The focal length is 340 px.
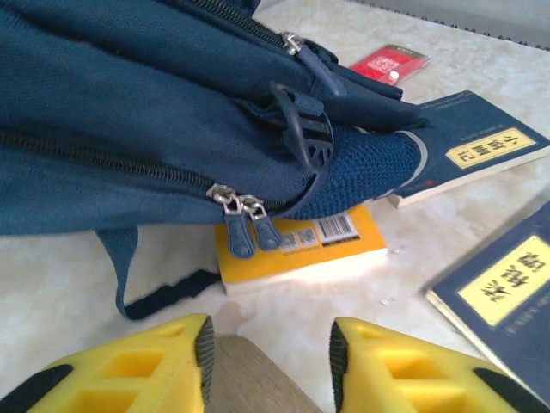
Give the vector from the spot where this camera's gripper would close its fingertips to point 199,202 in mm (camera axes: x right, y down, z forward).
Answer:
(-31, -37, 55)

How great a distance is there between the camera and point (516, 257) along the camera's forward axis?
0.276 meters

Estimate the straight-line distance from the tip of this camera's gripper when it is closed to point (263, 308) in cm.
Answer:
18.8

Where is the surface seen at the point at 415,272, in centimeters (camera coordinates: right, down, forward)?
(12.4, 5.3, 28.5)

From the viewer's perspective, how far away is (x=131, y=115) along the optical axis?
0.115 m

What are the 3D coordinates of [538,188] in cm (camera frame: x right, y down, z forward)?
(26.6, -2.0, 33.1)

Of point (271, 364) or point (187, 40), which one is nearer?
point (187, 40)

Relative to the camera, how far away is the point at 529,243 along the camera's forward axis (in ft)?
0.922

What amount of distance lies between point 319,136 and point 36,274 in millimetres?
310

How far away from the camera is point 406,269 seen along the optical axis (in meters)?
0.287

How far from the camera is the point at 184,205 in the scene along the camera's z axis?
0.145 m

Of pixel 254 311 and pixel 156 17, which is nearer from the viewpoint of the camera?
pixel 156 17

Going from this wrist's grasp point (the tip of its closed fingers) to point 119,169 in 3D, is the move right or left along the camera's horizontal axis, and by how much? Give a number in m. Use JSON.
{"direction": "left", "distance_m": 0.056}

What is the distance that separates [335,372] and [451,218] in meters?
0.277

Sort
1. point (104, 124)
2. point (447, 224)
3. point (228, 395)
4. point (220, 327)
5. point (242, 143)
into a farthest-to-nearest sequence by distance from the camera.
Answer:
point (447, 224), point (220, 327), point (228, 395), point (242, 143), point (104, 124)

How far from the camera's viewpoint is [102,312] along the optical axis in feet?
0.936

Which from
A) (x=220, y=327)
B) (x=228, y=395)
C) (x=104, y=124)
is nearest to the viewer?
(x=104, y=124)

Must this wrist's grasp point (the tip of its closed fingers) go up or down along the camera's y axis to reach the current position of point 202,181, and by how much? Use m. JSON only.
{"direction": "up", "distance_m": 0.046}

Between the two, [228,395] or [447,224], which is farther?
[447,224]

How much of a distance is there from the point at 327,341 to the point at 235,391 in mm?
82

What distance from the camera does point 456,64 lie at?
484 millimetres

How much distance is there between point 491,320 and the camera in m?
0.249

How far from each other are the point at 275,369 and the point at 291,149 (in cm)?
15.2

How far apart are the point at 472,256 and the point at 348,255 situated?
0.357 feet

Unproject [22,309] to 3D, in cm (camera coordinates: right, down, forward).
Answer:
(-21.7, 8.8, 29.4)

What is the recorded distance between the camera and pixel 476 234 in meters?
0.304

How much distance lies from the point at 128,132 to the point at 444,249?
10.94 inches
